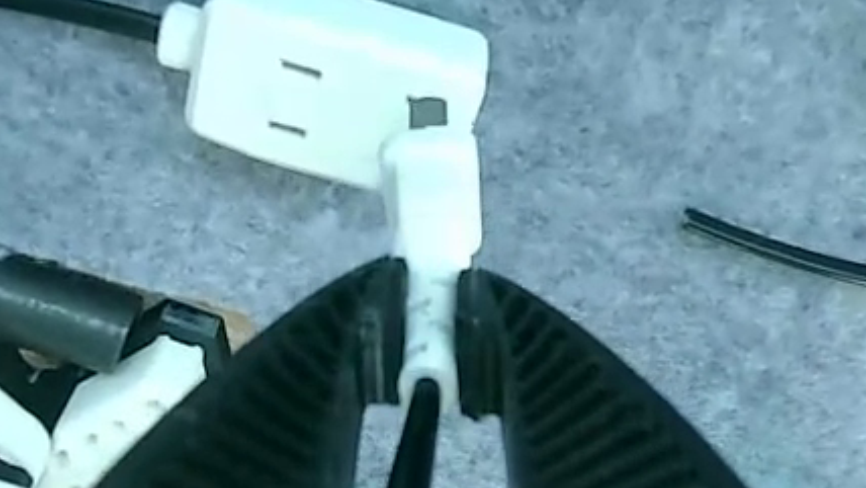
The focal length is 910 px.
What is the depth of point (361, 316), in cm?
11.5
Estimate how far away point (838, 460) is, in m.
0.228
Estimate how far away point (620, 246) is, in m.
0.197
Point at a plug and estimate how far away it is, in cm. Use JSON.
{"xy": [308, 73], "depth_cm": 15.7}
